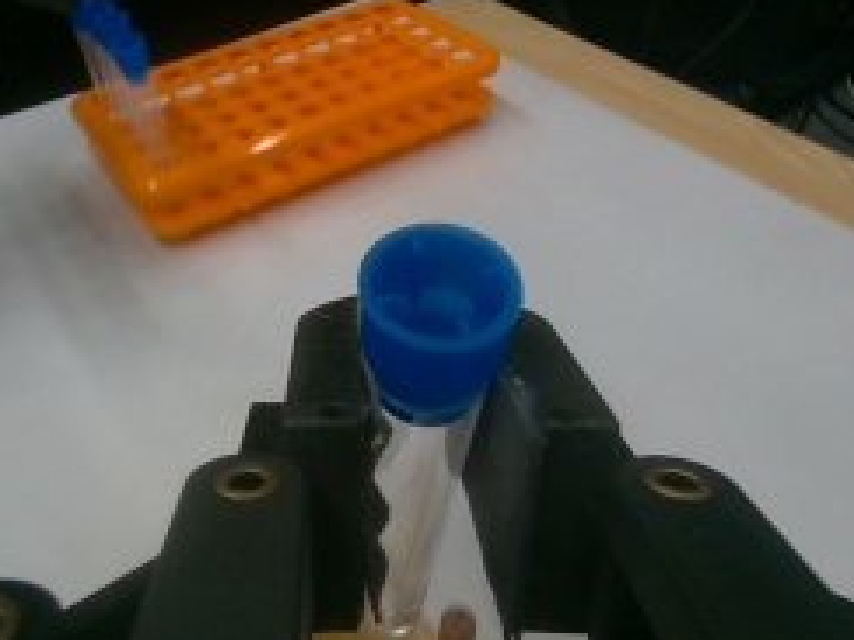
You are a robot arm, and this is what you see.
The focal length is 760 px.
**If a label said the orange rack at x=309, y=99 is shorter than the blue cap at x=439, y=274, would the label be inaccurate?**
yes

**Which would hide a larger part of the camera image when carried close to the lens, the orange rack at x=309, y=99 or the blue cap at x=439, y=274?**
the orange rack

